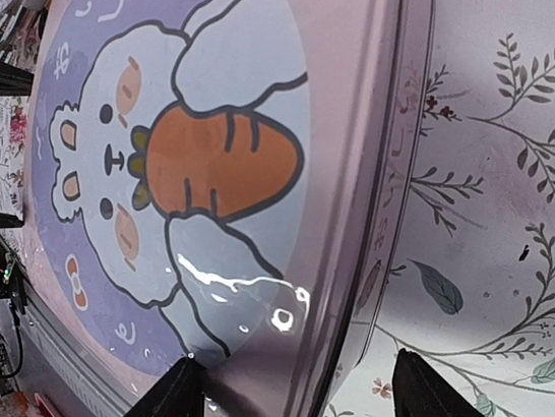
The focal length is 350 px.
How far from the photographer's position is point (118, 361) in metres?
0.120

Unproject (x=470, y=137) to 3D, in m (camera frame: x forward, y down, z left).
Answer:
(0.105, -0.024, -0.066)

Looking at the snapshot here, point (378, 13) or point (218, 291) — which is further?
point (218, 291)

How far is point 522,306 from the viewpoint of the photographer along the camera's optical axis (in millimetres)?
101

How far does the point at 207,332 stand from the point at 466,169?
98 millimetres

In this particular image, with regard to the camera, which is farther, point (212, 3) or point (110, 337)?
point (110, 337)

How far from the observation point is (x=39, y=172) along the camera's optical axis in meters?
0.147

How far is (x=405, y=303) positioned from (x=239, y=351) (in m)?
0.072

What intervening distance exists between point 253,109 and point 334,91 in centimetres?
1.9

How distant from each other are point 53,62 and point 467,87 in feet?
0.578

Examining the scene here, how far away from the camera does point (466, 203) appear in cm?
10.9

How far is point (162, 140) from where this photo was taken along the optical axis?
9.1 cm

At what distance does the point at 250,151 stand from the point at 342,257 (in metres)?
0.030

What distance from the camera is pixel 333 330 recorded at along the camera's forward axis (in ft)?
0.250

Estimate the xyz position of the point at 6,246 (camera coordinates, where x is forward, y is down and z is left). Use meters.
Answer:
(0.410, 0.061, 0.407)

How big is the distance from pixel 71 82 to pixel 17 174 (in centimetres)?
28.7

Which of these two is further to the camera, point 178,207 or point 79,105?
point 79,105

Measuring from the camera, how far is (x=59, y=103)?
0.127 metres

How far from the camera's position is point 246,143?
7.6cm

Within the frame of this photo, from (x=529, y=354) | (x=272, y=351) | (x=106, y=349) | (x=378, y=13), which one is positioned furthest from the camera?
(x=106, y=349)

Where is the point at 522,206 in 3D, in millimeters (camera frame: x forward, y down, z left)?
(98, 0, -84)

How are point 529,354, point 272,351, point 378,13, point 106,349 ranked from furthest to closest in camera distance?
1. point 106,349
2. point 529,354
3. point 272,351
4. point 378,13

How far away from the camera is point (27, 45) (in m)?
0.257
